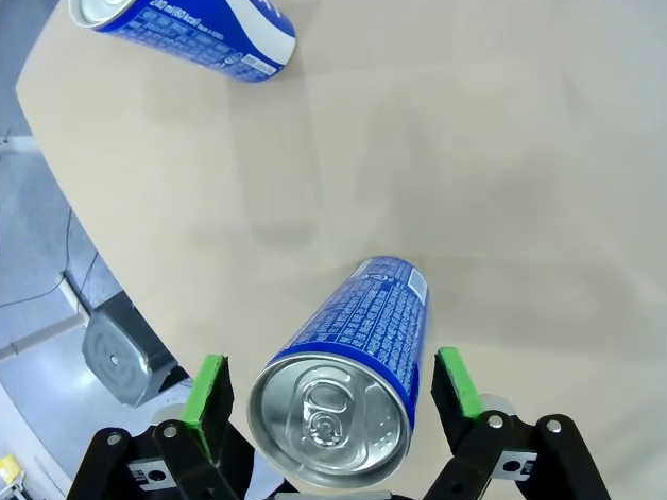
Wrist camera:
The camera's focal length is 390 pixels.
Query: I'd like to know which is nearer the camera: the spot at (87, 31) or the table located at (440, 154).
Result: Going with the table located at (440, 154).
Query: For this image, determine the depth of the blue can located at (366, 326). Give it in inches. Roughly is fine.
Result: Around 5 in.
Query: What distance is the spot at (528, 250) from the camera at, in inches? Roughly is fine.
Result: About 8 in.
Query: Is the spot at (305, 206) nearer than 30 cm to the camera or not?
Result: yes
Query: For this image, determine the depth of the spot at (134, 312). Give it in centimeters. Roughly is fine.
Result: Around 99 cm.
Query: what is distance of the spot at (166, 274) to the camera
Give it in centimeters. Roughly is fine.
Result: Roughly 27 cm from the viewpoint.
